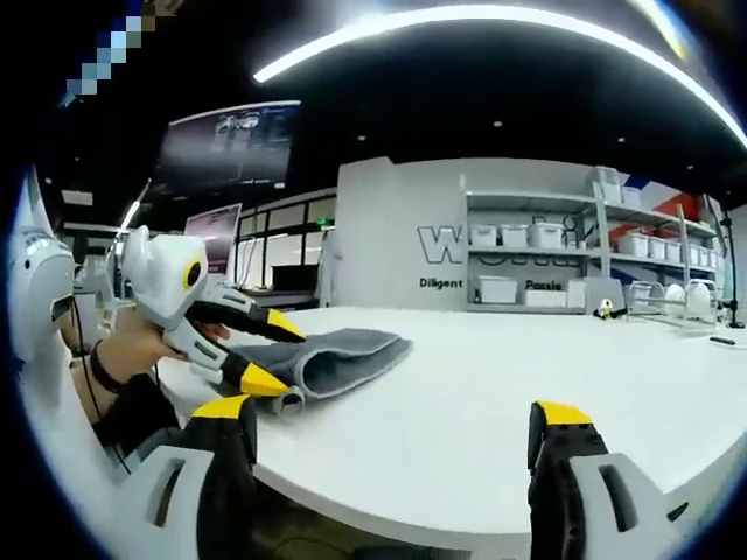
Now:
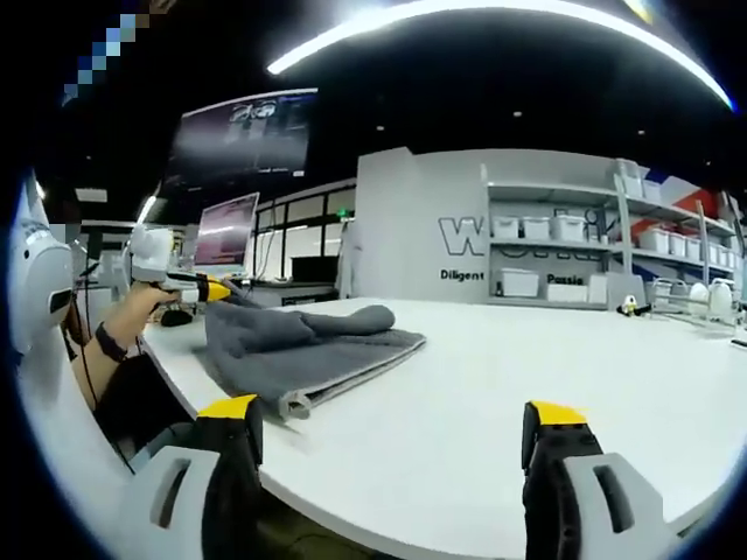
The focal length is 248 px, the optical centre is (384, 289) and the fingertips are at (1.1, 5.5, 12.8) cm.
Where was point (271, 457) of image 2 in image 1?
[268, 451]
